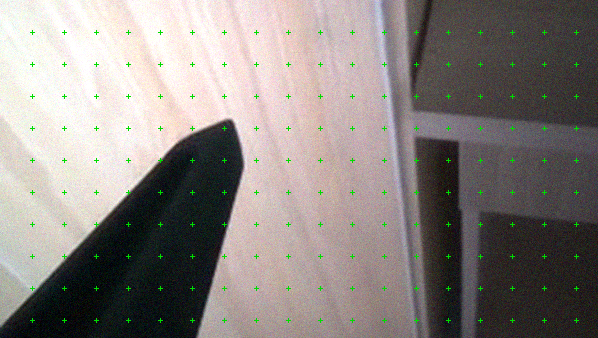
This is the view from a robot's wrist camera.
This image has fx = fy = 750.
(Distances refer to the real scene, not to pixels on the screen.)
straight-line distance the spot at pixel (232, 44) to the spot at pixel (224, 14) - 2.5 centimetres
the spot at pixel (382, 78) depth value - 46.9 centimetres
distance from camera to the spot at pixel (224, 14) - 45.6 centimetres
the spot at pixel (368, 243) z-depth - 66.9 centimetres
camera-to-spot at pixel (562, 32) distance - 48.8 centimetres
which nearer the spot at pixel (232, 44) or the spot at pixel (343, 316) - the spot at pixel (232, 44)
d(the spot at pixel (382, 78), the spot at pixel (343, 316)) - 42.5 centimetres
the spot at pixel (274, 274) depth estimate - 77.4 centimetres
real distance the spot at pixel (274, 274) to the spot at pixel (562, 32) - 40.0 centimetres
